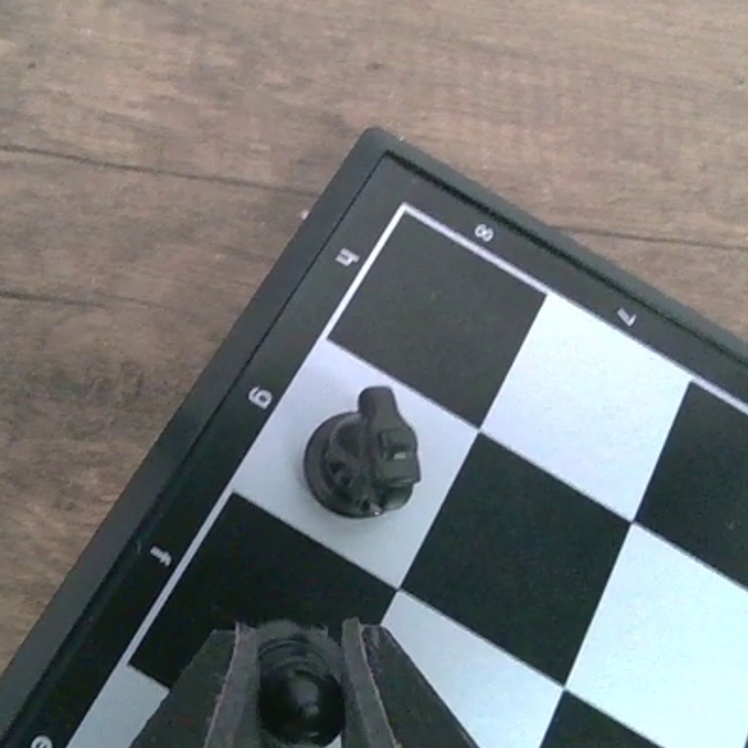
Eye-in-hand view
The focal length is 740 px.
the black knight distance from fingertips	29 mm
